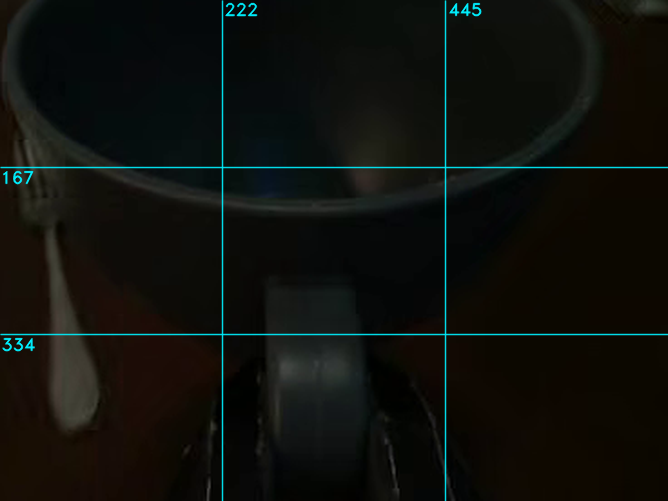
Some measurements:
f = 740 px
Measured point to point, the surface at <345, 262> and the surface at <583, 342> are 0.155 m apart.
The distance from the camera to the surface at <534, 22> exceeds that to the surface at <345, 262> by 0.038 m.
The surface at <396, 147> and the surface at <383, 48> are 0.022 m apart.
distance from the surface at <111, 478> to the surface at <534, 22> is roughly 0.153 m
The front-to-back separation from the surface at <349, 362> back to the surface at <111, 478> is 0.112 m.
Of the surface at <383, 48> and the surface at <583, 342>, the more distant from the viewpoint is the surface at <583, 342>.
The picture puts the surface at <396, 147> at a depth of 0.171 m.
